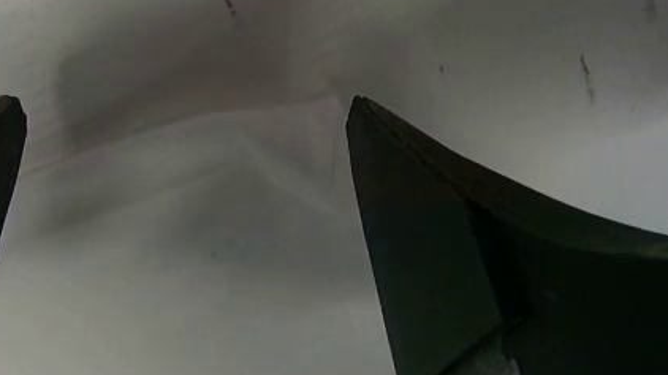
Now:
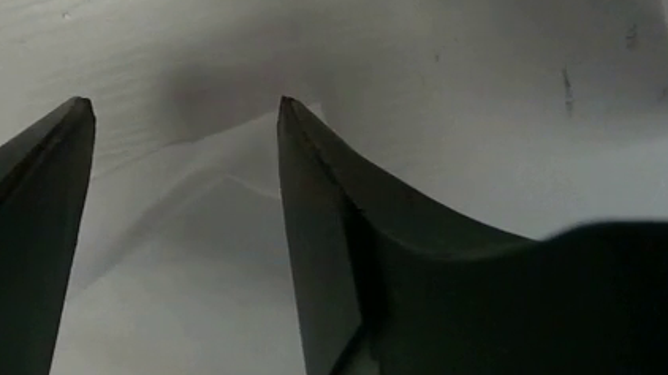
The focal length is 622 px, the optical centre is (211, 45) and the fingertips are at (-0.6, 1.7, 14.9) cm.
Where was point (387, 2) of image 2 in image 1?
[373, 13]
